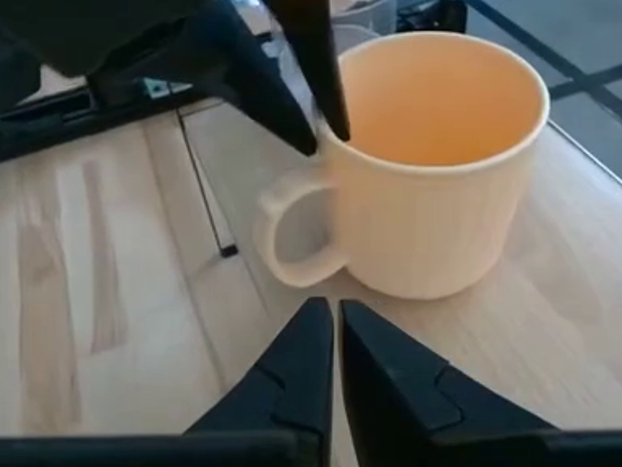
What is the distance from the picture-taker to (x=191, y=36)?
0.16 m

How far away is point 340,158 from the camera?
19.4 cm

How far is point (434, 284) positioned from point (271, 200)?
85mm

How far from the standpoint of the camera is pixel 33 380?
1.292 ft

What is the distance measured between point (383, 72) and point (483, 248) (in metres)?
0.09

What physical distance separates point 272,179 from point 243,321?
0.15 metres

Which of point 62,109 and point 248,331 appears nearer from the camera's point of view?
point 248,331

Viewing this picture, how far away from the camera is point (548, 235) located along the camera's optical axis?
261 millimetres

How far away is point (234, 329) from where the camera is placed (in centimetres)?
41.0

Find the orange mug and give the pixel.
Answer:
[436,169]

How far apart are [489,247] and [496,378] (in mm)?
54

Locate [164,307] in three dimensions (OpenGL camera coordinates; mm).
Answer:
(-120, -60, -428)

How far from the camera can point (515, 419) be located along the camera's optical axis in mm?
64

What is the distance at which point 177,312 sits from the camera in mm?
424

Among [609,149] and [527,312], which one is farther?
[609,149]

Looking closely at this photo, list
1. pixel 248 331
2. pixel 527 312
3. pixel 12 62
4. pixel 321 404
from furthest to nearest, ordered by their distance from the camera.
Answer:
1. pixel 248 331
2. pixel 527 312
3. pixel 12 62
4. pixel 321 404

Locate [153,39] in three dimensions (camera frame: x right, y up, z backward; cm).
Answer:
(-4.8, 5.9, -15.8)

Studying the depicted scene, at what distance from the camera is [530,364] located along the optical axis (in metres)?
0.22
